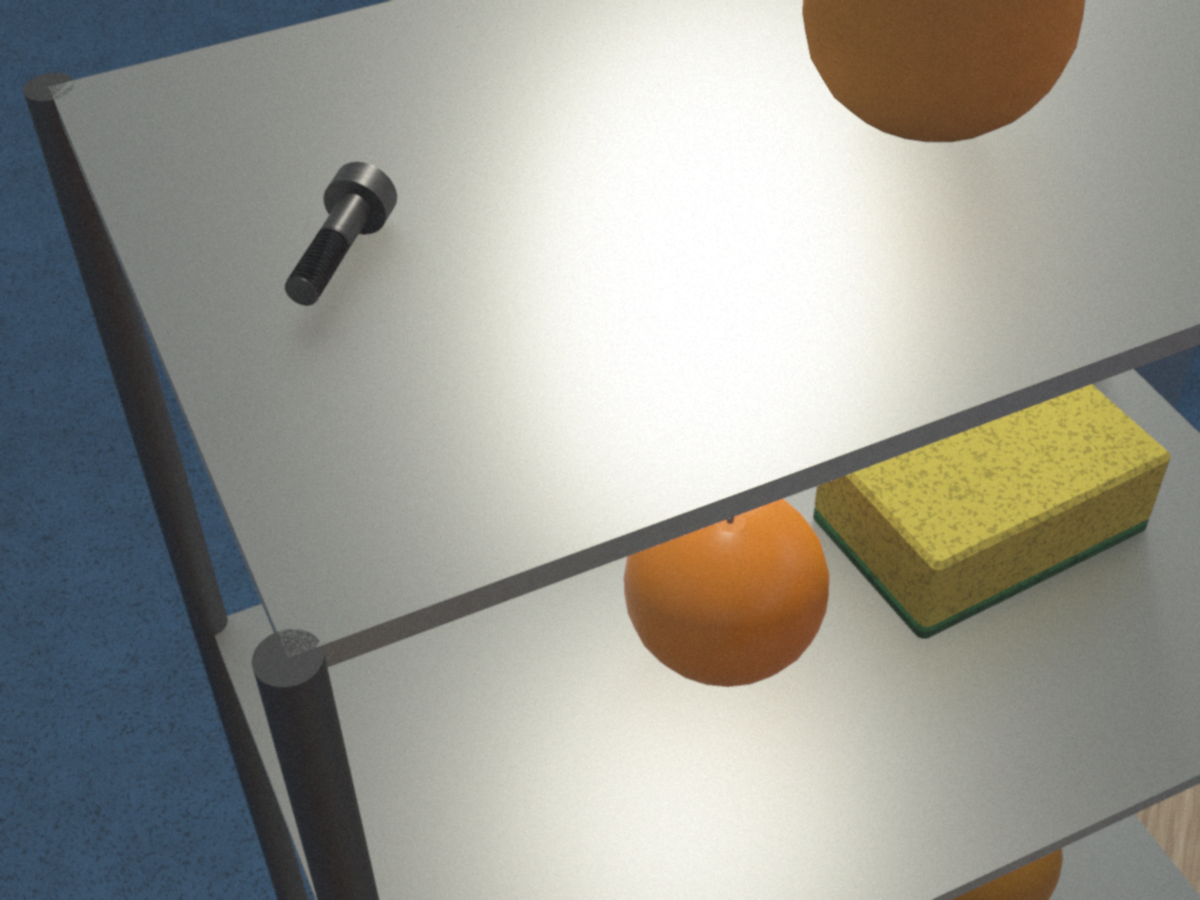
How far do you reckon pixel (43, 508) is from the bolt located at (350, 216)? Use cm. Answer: 221.2 cm.
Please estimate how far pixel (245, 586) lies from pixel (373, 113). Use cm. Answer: 198.3 cm.
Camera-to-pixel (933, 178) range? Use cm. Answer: 38.6 cm.
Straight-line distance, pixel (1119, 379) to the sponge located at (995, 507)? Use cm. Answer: 13.5 cm.
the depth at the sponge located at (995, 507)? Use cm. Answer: 55.6 cm.
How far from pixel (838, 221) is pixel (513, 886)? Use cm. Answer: 24.2 cm.
